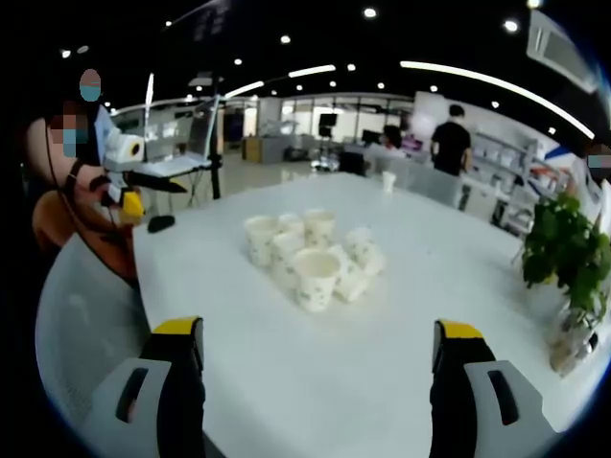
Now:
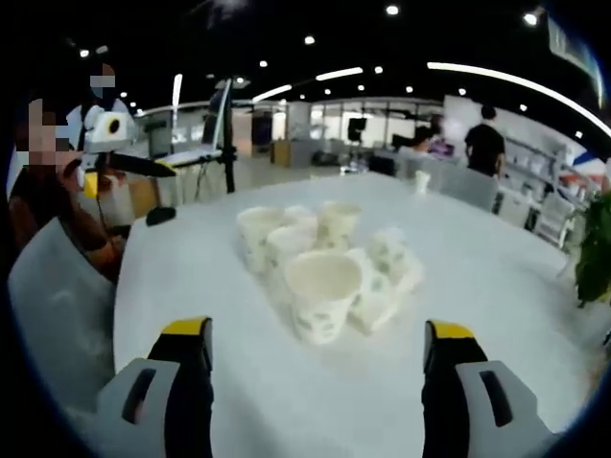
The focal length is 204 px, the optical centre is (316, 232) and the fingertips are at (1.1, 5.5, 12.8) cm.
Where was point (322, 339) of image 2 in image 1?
[318, 307]
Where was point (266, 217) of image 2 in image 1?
[267, 225]
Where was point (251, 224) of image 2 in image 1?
[257, 232]
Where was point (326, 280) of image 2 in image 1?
[316, 268]
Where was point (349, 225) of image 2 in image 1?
[328, 228]
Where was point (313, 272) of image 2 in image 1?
[307, 263]
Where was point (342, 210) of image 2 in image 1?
[323, 218]
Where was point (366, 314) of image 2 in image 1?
[345, 290]
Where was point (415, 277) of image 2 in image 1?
[378, 265]
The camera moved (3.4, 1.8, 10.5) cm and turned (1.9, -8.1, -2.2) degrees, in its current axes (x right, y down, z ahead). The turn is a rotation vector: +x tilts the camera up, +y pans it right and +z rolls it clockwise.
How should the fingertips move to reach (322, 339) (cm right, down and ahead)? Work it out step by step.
Match in image 1: (318, 307)
Lens distortion: too large to triangulate
Depth by eye ≈ 19.3 cm
Right of the camera ≈ 0.7 cm
Down from the camera ≈ 11.3 cm
From the fingertips = (right, down, depth) - fingertips = (0.7, 11.3, 19.3) - (1.1, 5.5, 12.8) = (-0.4, 5.8, 6.5) cm
Between the fingers? no
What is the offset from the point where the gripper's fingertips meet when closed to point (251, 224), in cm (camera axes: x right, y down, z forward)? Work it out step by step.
Match in image 1: (257, 232)
Lens distortion: small
Without the rotation = (257, 232) rotated by (-1.9, 8.1, 2.2) degrees = (287, 237)
Disparity in x = 287 - 251 = 36 px
Pixels from centre = 287 - 316 = -29 px
Depth = (focal length * move right - pixels from centre * move ahead) / disparity = (204 * 3.4 - (-29) * 10.5) / 36 = (693.6 - (-304.5)) / 36 = 998.1 / 36 = 27.7 cm
Right of the camera ≈ -9.1 cm
Down from the camera ≈ -1.1 cm
From the fingertips = (right, down, depth) - fingertips = (-9.1, -1.1, 27.7) - (1.1, 5.5, 12.8) = (-10.2, -6.6, 14.9) cm
Between the fingers? no
